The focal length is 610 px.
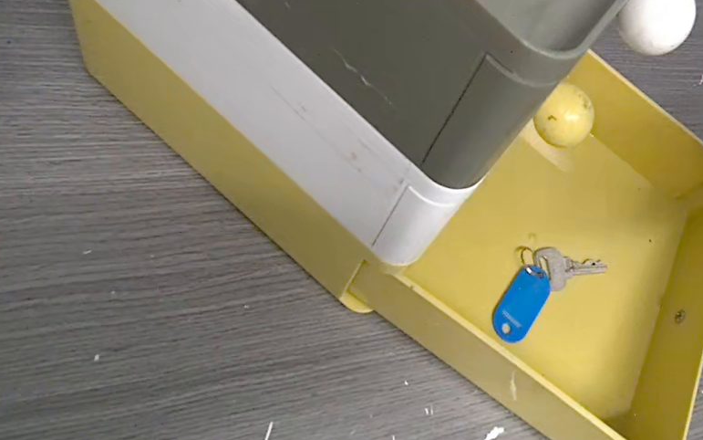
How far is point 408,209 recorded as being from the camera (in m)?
0.236

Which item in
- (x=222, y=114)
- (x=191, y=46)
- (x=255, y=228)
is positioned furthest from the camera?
(x=255, y=228)

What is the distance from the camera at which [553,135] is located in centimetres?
37.5

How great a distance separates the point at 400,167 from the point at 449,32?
0.065 metres

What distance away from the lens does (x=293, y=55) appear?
0.219 meters

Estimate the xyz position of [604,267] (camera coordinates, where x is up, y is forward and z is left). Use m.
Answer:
(-0.029, 0.370, -0.164)

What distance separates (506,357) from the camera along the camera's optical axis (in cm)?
28.8

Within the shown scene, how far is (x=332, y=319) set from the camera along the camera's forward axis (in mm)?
327

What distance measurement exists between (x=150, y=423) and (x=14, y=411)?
51 mm

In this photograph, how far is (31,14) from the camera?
0.356 meters

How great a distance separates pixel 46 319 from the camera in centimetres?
30.3

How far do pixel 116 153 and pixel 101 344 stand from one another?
9.1 centimetres

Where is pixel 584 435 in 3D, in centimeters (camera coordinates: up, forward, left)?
(-10.2, 29.8, -12.0)

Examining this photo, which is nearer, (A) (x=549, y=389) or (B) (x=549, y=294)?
(A) (x=549, y=389)

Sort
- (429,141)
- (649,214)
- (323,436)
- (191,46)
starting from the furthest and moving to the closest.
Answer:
(649,214) > (323,436) > (191,46) > (429,141)

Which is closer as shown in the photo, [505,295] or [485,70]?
[485,70]

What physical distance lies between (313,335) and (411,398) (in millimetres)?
59

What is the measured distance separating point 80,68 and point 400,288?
0.201 meters

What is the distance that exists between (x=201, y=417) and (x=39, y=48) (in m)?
0.196

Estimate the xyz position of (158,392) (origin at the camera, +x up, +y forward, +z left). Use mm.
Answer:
(-71, 300, 81)

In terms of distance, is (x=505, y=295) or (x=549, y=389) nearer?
(x=549, y=389)

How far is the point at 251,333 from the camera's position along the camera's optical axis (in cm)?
31.7

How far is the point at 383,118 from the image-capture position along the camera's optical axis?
209 millimetres
